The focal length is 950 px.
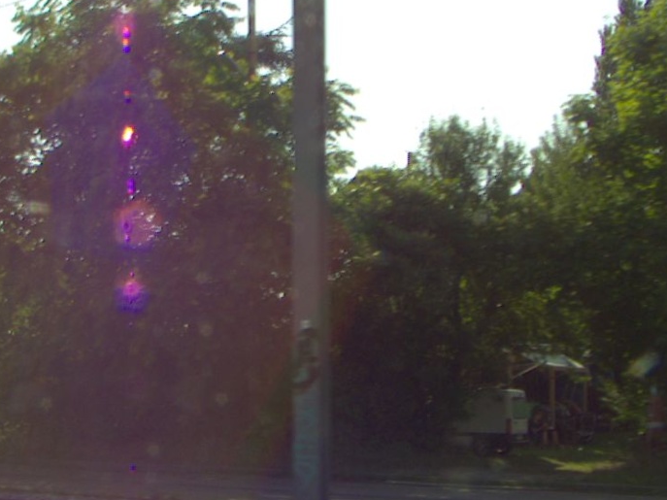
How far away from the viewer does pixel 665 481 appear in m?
15.5

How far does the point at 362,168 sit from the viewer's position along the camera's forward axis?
23774mm

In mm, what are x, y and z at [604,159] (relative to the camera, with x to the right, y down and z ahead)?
(4701, -1497, 18950)

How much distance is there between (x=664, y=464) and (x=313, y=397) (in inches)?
308

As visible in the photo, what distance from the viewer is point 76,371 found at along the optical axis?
1949 centimetres

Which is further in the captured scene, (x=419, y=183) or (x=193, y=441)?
(x=419, y=183)

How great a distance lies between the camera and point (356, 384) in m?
22.3

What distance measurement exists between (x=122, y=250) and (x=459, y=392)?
900 cm

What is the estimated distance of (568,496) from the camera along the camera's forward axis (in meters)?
15.1

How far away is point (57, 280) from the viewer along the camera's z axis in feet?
56.7

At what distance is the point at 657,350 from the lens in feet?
64.2

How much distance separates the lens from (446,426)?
69.3ft

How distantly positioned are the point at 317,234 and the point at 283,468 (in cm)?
744

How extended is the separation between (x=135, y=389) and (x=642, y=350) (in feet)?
32.8

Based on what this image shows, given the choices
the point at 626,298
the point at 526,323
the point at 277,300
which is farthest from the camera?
the point at 526,323

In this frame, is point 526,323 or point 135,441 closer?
point 135,441

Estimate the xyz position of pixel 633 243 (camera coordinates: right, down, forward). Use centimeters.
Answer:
(515, -4, 1861)

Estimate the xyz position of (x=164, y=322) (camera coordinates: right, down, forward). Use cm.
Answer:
(-316, 129, 1770)

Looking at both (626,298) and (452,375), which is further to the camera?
(452,375)

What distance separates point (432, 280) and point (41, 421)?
9.42 meters

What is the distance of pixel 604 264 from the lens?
733 inches

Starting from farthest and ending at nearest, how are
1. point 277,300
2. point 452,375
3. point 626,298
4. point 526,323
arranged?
point 526,323, point 452,375, point 626,298, point 277,300

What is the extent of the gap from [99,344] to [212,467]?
3121 millimetres
